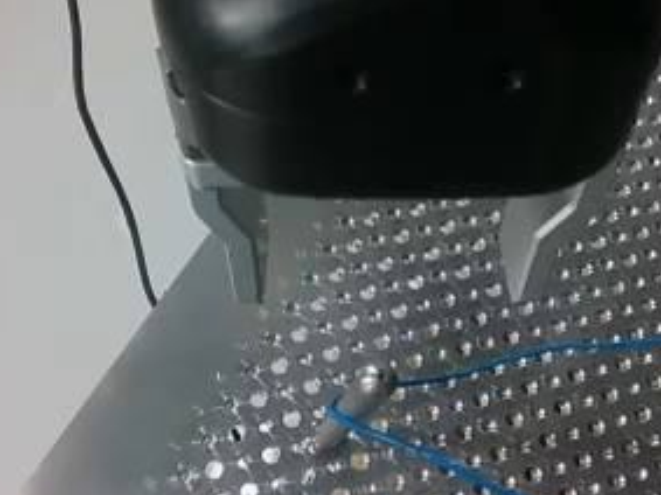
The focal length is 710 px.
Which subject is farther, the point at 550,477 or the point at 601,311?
the point at 601,311

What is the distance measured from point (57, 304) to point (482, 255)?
0.763 ft

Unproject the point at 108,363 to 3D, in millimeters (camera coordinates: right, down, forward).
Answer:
(-113, 59, 361)

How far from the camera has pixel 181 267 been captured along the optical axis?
384 millimetres

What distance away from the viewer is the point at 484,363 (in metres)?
0.381

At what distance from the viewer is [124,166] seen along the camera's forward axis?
0.404 meters

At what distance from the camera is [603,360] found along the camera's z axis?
1.281ft

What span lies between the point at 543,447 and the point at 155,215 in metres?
0.242

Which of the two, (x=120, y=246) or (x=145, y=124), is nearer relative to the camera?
(x=120, y=246)

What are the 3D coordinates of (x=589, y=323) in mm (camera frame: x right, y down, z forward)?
(145, 43, 397)

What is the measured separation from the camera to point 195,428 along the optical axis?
1.158 feet

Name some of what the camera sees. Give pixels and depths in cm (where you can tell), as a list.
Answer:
- slim post (356, 407)
- perforated worktop (645, 449): 37.5 cm
- blue cable (589, 349)

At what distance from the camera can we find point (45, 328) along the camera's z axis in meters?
0.364

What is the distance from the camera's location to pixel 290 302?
1.255ft

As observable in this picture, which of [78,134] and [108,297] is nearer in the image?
[108,297]

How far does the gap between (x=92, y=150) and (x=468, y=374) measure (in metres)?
0.244

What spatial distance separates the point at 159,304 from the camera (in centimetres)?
37.3
